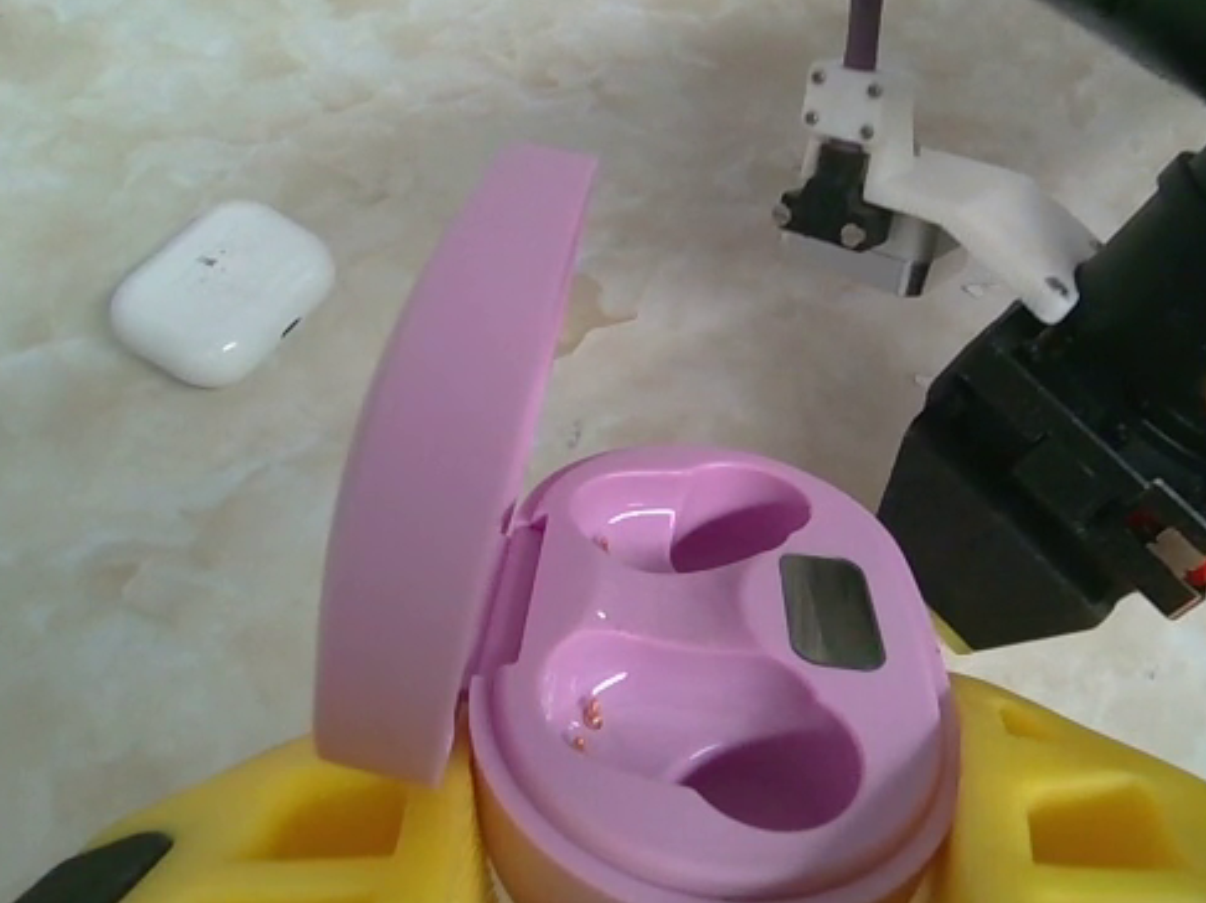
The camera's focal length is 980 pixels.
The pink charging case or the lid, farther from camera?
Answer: The pink charging case.
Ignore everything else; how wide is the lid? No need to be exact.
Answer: 0.01 metres.
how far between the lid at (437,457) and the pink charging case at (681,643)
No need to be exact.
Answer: 0.03 metres.
